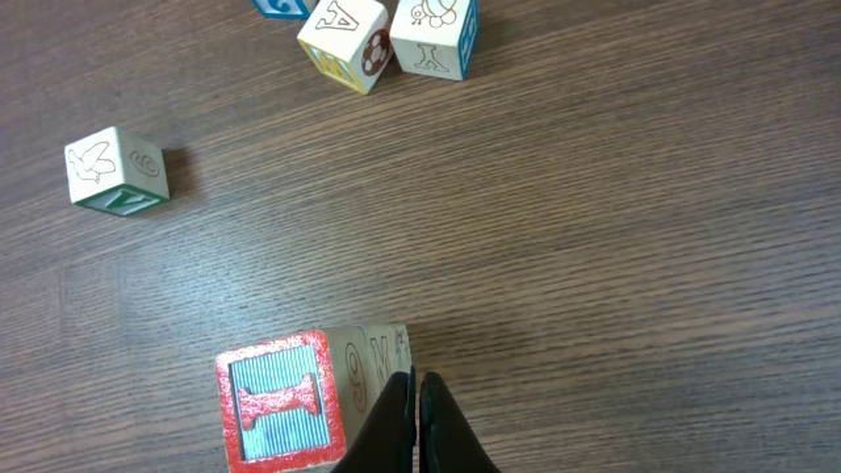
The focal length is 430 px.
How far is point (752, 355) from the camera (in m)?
0.16
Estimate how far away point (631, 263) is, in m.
0.18
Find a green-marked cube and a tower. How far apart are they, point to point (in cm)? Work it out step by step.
Green-marked cube: at (116, 168), depth ≈ 19.5 cm
Tower: at (283, 400), depth ≈ 10.0 cm
Difference across the image ≈ 12.8 cm
Depth difference = 19.5 - 10.0 = 9.5 cm
Straight-line distance = √(difference across the image² + depth difference²) = √(12.8² + 9.5²) = 15.9 cm
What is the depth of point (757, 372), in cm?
16.1
